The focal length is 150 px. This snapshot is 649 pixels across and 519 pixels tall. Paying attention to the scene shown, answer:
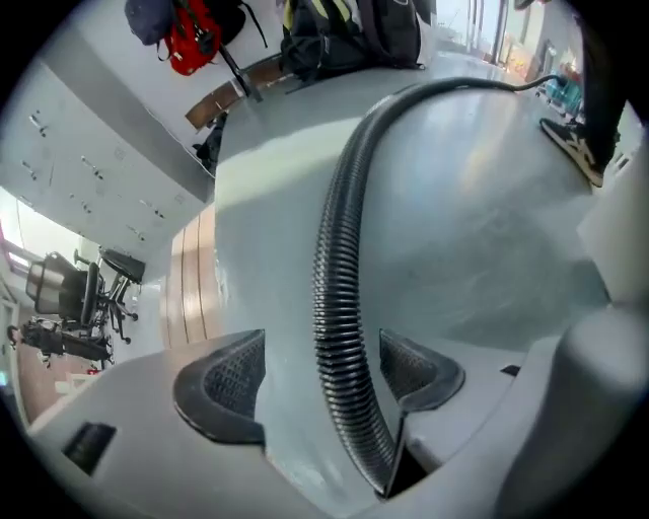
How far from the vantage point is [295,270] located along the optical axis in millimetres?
168

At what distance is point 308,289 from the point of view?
15.9 cm

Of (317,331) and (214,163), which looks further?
(214,163)

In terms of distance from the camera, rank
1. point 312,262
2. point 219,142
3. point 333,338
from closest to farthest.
1. point 333,338
2. point 312,262
3. point 219,142

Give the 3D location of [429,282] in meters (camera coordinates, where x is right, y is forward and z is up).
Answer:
(0.102, 0.130, -0.025)

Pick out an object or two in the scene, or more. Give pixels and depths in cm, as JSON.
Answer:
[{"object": "hose", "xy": [340, 295], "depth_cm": 11.4}]

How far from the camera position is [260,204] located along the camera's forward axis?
215 millimetres

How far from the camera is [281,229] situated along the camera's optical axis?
7.48 inches

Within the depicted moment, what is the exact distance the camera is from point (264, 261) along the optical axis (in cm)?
18.2

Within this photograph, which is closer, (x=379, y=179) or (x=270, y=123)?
(x=379, y=179)

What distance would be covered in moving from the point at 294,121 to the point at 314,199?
27.0 centimetres

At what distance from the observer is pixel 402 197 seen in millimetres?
163

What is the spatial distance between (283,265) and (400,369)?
149 mm

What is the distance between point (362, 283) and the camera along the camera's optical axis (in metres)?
0.146

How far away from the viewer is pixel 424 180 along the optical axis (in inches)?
6.42

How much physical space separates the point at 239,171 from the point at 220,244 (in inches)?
6.43

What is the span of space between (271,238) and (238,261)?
0.188 feet

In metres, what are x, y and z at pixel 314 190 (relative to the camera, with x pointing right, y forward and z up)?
(-0.013, 0.197, 0.091)
